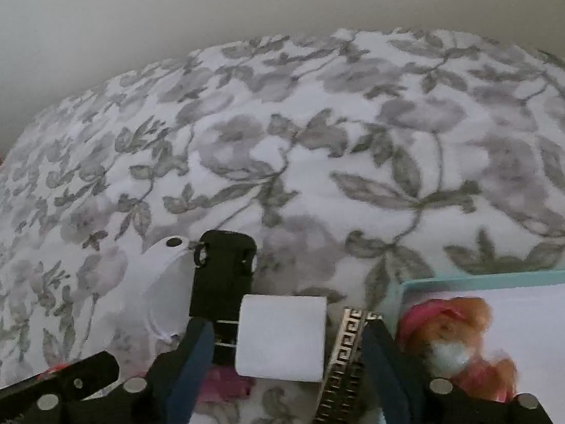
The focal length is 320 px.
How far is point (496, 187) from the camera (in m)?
0.168
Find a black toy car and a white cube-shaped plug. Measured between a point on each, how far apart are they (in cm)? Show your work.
Black toy car: at (222, 274), depth ≈ 16.6 cm
White cube-shaped plug: at (281, 343), depth ≈ 14.0 cm
Difference across the image ≈ 4.3 cm
Depth difference = 16.6 - 14.0 = 2.6 cm
Distance = √(difference across the image² + depth difference²) = √(4.3² + 2.6²) = 5.0 cm
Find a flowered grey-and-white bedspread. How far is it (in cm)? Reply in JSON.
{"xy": [381, 167], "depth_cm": 19.6}
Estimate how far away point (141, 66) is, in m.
0.436
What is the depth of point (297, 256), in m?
0.189
